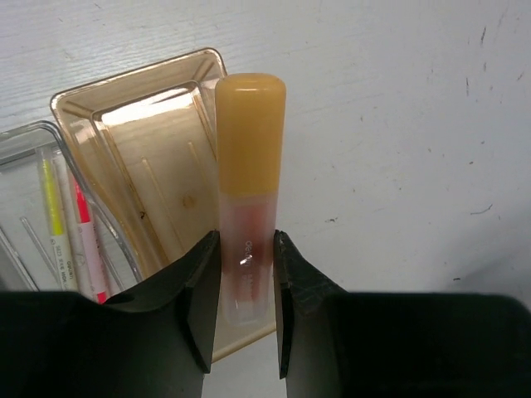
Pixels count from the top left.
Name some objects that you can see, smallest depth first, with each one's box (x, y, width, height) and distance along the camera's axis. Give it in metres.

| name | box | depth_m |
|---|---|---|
| pink highlighter pen | [215, 74, 70, 251] | 0.111 |
| clear plastic tray | [0, 122, 136, 175] | 0.206 |
| yellow highlighter pen | [36, 147, 41, 144] | 0.208 |
| pink highlighter pen | [71, 177, 38, 126] | 0.210 |
| clear plastic tray | [51, 49, 224, 311] | 0.213 |

